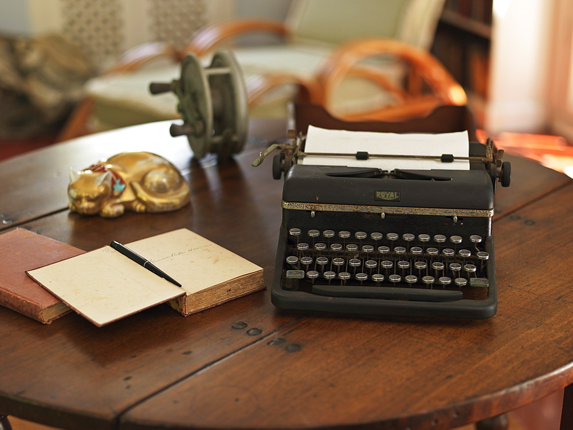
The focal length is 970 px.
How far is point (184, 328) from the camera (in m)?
1.116
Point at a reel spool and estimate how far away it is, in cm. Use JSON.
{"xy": [210, 105], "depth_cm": 154.8}
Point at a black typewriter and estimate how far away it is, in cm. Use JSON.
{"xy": [387, 236], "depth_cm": 119.6}
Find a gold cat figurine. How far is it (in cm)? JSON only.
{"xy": [127, 186], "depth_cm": 141.9}
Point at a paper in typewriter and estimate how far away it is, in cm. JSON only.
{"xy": [385, 148], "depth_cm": 130.1}
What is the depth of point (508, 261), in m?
1.261
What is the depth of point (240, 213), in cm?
144.1
